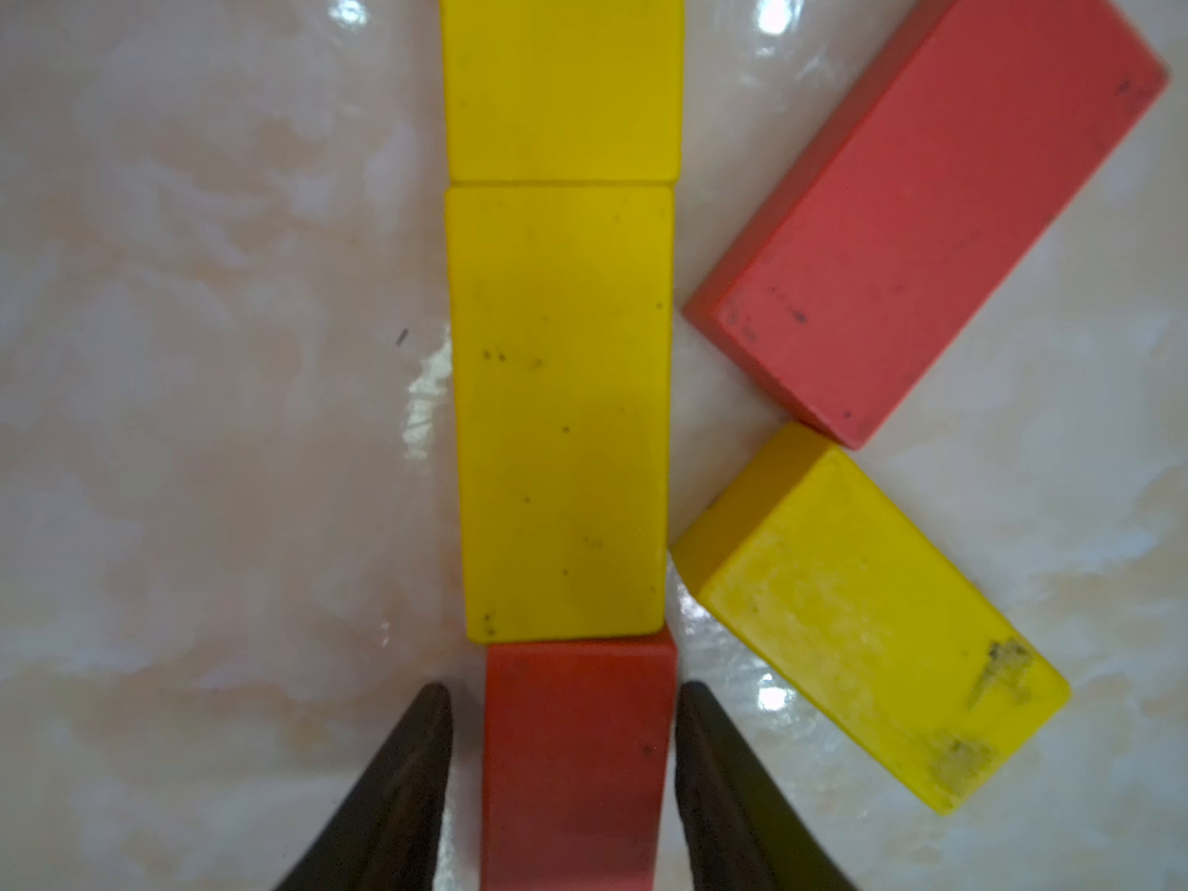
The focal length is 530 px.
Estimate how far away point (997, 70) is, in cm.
6.9
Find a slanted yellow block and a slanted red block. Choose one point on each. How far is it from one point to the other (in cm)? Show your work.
Slanted yellow block: pixel (864, 631), depth ~ 8.4 cm
Slanted red block: pixel (929, 186), depth ~ 7.1 cm
Difference across the image ~ 6.1 cm
Depth difference = 8.4 - 7.1 = 1.3 cm
Total distance = sqrt(difference across the image**2 + depth difference**2) = sqrt(6.1**2 + 1.3**2) = 6.2 cm
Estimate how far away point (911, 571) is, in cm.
8.3
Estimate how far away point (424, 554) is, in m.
0.091
